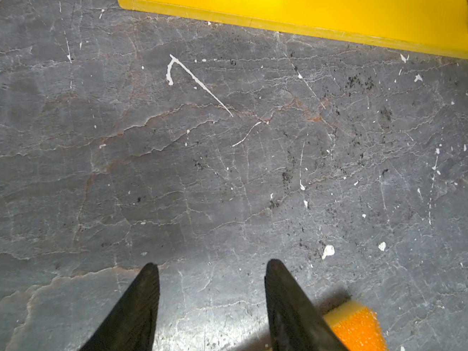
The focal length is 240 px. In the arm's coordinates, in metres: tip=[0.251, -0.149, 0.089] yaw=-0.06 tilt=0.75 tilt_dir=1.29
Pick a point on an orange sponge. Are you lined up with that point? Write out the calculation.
Orange sponge: at (352, 319)
Going straight down, the gripper lands at: (188, 250)
Gap right in the image ≈ 0.114 m
Gap up in the image ≈ -0.044 m
Image right, in the arm's axes = (cos(yaw), sin(yaw)) = (cos(-0.06), sin(-0.06)) = (0.998, -0.060)
Image up, in the arm's axes = (-sin(yaw), cos(yaw)) = (0.060, 0.998)
Move = gap right × image right + gap up × image up = 0.114 × (0.998, -0.060) + (-0.044) × (0.060, 0.998) = (0.111, -0.051) m
Target = tip + move = (0.251, -0.149) + (0.111, -0.051) = (0.362, -0.200) m
Distance to move = √(0.111² + (-0.051)²) = 0.122 m
Lined up (within 0.02 m)? 0.122 ≥ 0.02, so no
